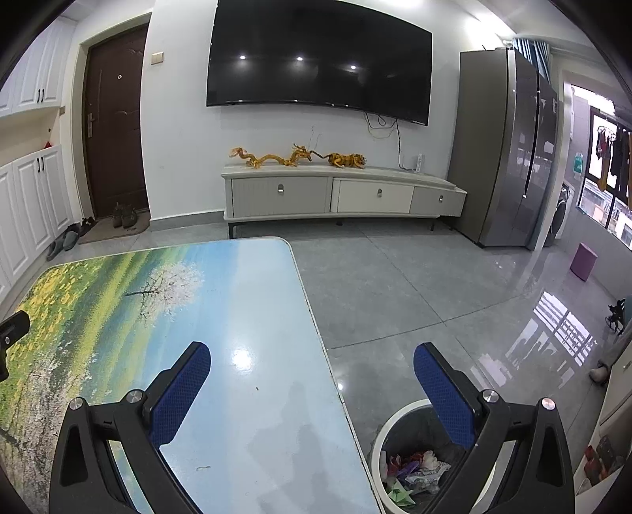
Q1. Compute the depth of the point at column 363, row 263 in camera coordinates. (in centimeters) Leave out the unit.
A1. 129.8

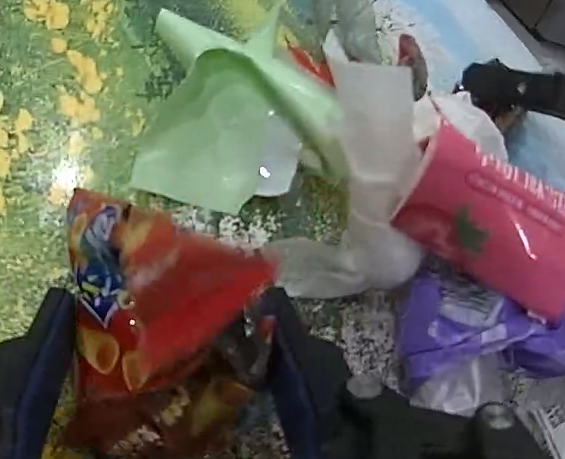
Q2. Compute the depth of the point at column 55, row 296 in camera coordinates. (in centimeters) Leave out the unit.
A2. 9.9

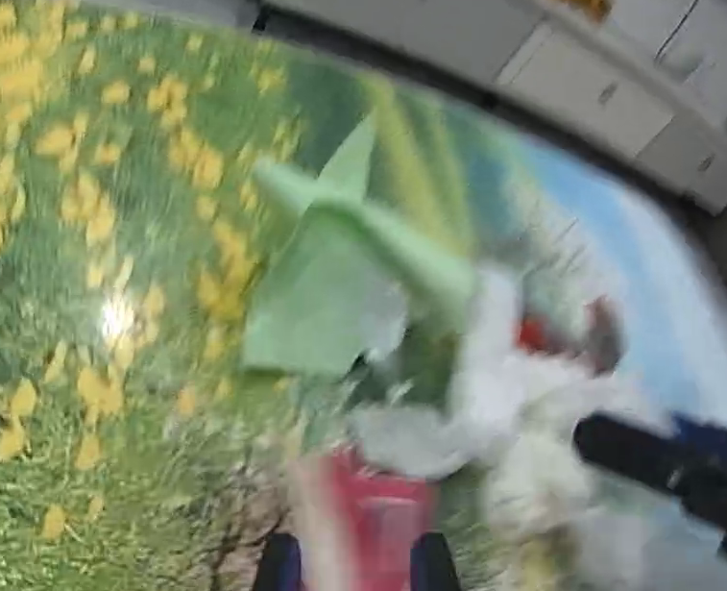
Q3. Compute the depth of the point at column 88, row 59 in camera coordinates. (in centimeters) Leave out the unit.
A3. 24.4

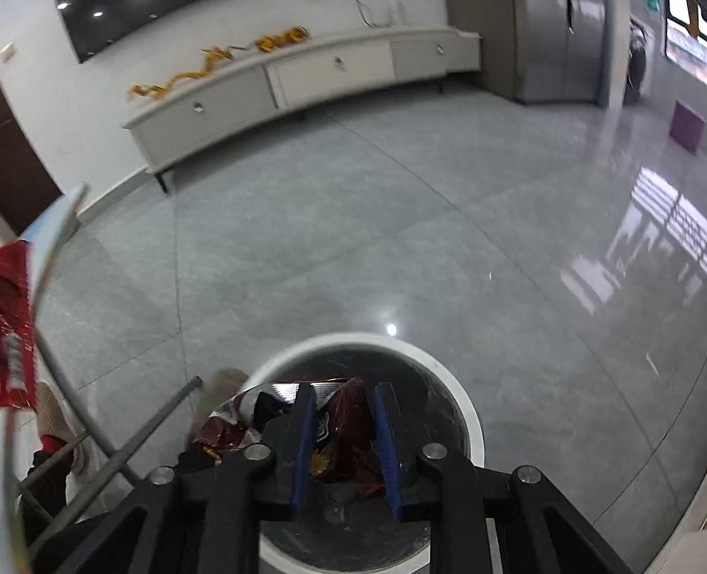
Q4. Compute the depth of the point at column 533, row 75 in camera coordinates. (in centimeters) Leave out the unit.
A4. 121.5

